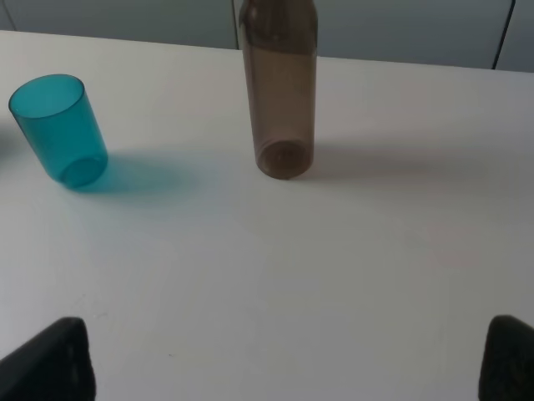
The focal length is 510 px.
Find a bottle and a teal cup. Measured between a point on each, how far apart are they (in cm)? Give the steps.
Bottle: pixel (279, 88), depth ≈ 42.9 cm
Teal cup: pixel (60, 128), depth ≈ 46.2 cm
Difference in the image plane ≈ 19.9 cm
Depth difference = 46.2 - 42.9 = 3.3 cm
Distance = √(difference in the image plane² + depth difference²) = √(19.9² + 3.3²) = 20.2 cm
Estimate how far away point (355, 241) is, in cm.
44.9
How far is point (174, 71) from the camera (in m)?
0.643
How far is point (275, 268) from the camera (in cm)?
43.5
